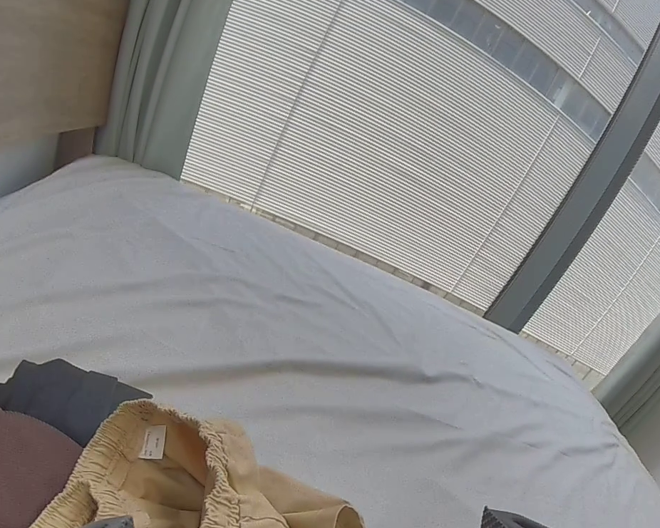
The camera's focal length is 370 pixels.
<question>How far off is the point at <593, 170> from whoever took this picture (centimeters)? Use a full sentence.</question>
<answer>From where the picture was taken, the point at <593, 170> is about 128 cm away.</answer>
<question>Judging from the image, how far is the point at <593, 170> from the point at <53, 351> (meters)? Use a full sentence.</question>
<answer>The point at <593, 170> and the point at <53, 351> sit about 1.69 m from each other.</answer>
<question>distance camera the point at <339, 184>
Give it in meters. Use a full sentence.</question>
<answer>The point at <339, 184> lies at roughly 1.27 m from the camera.</answer>
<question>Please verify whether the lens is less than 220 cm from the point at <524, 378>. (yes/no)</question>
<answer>Yes.</answer>
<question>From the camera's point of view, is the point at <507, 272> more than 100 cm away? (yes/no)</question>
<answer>Yes.</answer>
